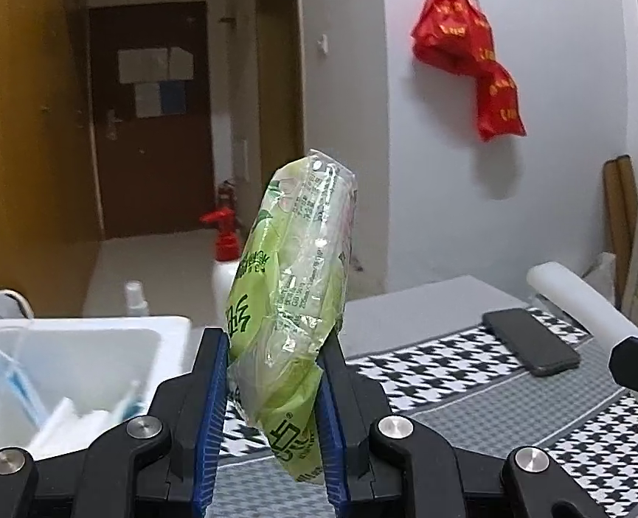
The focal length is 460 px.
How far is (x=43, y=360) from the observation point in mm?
280

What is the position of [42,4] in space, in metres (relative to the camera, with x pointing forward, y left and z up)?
(1.557, 1.248, 1.161)

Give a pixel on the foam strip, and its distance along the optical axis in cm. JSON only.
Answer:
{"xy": [578, 301], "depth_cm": 17.7}

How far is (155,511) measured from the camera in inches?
2.69

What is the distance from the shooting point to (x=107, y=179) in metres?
3.59

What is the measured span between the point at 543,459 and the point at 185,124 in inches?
157.92

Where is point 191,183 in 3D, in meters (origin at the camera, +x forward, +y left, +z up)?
(3.882, 1.127, 0.663)

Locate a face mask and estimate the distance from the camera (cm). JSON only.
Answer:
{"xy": [18, 374], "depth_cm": 26.3}

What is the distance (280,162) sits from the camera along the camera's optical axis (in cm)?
293.1

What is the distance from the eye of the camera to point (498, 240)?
182.4 centimetres

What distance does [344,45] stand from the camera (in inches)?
66.22

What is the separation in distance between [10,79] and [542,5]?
2.16 m

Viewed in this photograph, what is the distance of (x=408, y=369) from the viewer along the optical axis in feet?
1.76

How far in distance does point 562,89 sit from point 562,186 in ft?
1.47

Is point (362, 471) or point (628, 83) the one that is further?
point (628, 83)

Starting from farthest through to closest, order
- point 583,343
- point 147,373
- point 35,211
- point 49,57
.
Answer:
point 49,57 → point 35,211 → point 583,343 → point 147,373

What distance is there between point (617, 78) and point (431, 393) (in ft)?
7.67

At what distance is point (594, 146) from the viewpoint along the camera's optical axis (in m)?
1.95

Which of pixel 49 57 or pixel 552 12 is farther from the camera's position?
pixel 49 57

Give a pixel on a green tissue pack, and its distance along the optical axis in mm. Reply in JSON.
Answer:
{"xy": [292, 301], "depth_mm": 114}
